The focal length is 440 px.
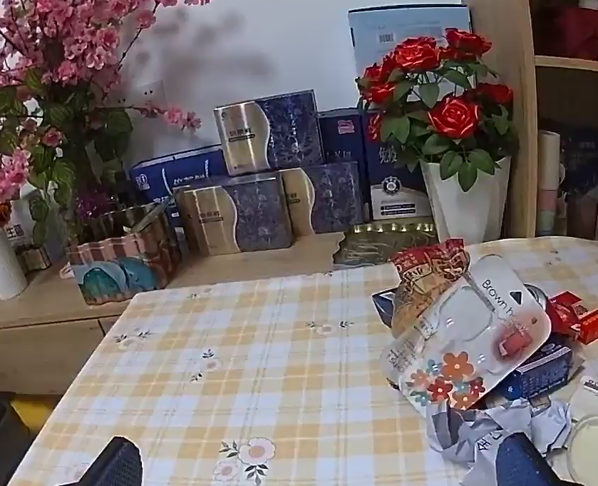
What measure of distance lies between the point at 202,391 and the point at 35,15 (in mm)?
856

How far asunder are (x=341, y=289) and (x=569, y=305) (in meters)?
0.35

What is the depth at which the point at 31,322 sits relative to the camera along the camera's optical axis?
3.021 ft

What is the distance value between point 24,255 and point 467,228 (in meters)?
1.23

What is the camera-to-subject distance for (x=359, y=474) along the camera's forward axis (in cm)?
36.5

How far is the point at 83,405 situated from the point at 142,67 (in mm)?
878

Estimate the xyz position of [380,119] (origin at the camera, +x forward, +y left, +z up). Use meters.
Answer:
(0.784, -0.147, 0.232)

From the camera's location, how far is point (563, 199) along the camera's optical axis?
0.87 m

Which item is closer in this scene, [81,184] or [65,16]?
[65,16]

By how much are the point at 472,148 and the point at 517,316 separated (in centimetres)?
38.4

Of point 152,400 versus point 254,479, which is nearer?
point 254,479

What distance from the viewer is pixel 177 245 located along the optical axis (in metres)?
1.02

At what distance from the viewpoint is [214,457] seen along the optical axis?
41.1 cm

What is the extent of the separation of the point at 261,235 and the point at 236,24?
53.5 centimetres

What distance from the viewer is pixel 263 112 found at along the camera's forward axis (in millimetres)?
895

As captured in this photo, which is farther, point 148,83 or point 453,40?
point 148,83

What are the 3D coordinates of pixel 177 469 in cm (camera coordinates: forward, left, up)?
(40.1, 13.0, -23.1)

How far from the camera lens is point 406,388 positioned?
0.42 metres

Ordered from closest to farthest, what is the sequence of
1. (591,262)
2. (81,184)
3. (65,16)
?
(591,262), (65,16), (81,184)

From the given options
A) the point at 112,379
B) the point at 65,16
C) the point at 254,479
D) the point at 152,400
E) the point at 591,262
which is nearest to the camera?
the point at 254,479

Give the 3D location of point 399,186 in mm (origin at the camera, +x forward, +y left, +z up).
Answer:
(999, -231, 134)

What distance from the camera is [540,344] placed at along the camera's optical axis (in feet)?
1.26

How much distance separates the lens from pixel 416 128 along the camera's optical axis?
69.6 cm
